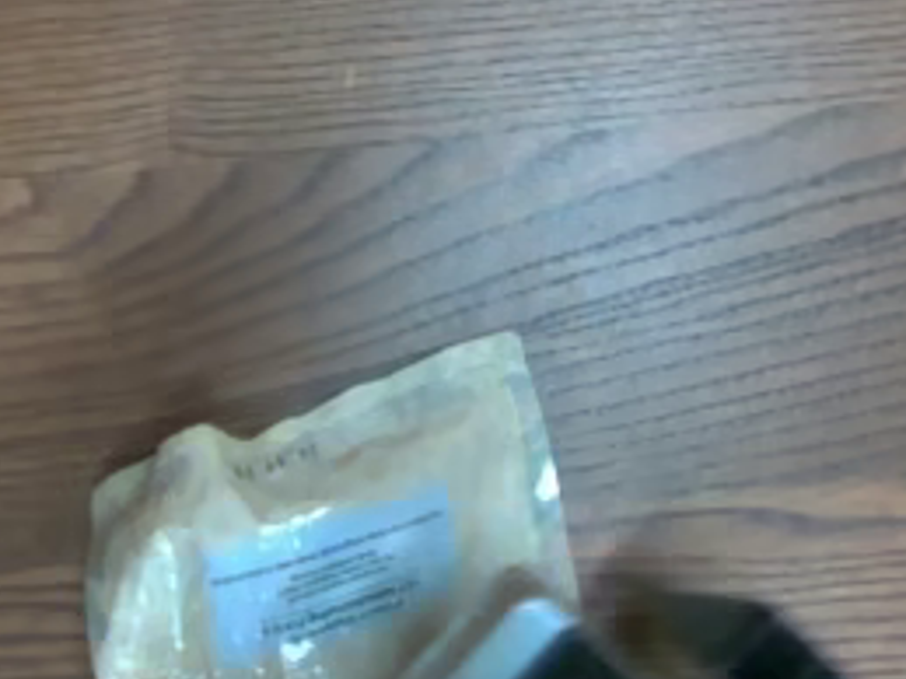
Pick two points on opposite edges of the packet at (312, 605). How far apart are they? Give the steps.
Real span ≈ 14.3 cm
Endpoints: (95, 673), (563, 528)
Span in the image = √((563 - 95)² + (673 - 528)²) = 490 px
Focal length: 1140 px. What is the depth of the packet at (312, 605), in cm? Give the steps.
Distance = focal length · real span / span in the image = 1140 · 14.3 / 490 = 33.3 cm
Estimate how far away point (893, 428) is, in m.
0.359
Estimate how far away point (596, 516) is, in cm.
35.5
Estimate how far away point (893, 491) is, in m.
0.357
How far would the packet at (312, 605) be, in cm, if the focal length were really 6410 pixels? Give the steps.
Distance = focal length · real span / span in the image = 6410 · 14.3 / 490 = 187.1 cm
